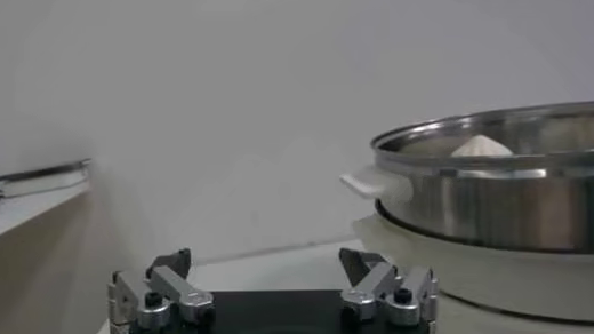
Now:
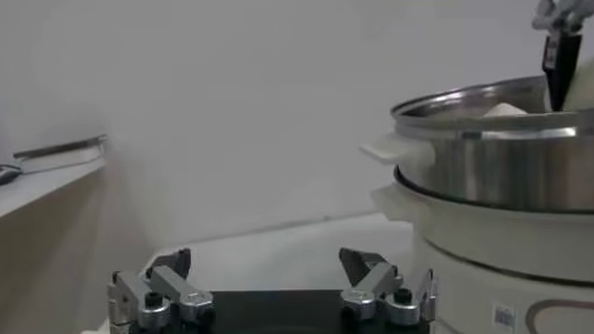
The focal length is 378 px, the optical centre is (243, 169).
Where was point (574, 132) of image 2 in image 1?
[544, 173]
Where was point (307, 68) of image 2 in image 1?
[292, 94]
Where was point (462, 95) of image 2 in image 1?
[440, 126]
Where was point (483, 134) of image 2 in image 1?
[459, 172]
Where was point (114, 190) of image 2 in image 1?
[98, 213]
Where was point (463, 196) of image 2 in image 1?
[441, 231]
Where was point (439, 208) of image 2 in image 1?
[418, 242]
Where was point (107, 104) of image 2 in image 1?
[93, 127]
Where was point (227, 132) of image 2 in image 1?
[213, 156]
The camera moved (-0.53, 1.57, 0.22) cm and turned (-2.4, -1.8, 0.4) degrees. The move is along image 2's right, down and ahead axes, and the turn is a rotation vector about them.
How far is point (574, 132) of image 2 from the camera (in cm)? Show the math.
Same point in image 1: (544, 173)
Lens distortion: small
With the camera's turn undone = (544, 173) rotated by (2.4, 1.8, -0.4) degrees = (564, 155)
Shift in y = 155 - 132 = 23 px
Pixels from centre = 155 - 169 = -14 px
Depth = (focal length * move down - pixels from centre * move ahead) / shift = (378 * 1.57 - (-14) * 0.22) / 23 = (593.46 - (-3.08)) / 23 = 596.54 / 23 = 25.9 cm
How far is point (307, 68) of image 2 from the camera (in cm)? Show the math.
Same point in image 1: (292, 94)
Lens distortion: small
With the camera's turn undone = (292, 94) rotated by (2.4, 1.8, -0.4) degrees = (304, 77)
Shift in y = 77 - 68 = 9 px, too small to triangulate
Depth by eye ≈ 67.3 cm
